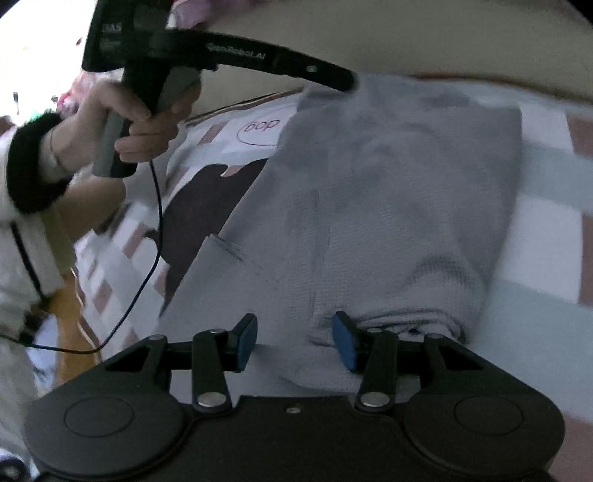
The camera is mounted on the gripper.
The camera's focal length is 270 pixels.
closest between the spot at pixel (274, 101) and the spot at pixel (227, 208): the spot at pixel (227, 208)
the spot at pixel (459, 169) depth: 14 centimetres
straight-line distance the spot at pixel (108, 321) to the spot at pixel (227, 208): 28 centimetres
